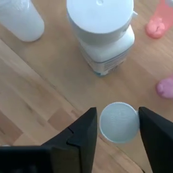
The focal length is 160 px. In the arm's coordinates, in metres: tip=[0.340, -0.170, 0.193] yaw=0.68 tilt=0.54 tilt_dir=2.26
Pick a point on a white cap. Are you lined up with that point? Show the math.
White cap: at (116, 122)
Spot straight below the gripper: (120, 113)
Offset right in the image ~ -0.004 m
Offset up in the image ~ -0.006 m
Image right, in the arm's axes = (cos(yaw), sin(yaw)) = (cos(0.68), sin(0.68)) = (0.778, 0.629)
Image up, in the arm's axes = (-sin(yaw), cos(yaw)) = (-0.629, 0.778)
Move = offset right * image right + offset up * image up = -0.004 * (0.778, 0.629) + (-0.006) * (-0.629, 0.778) = (0.001, -0.007) m
New position = tip + move = (0.340, -0.170) + (0.001, -0.007) = (0.341, -0.177) m
Length of the move = sqrt(0.001**2 + (-0.007)**2) = 0.007 m
Lined up (within 0.02 m)? 0.007 < 0.02, so yes
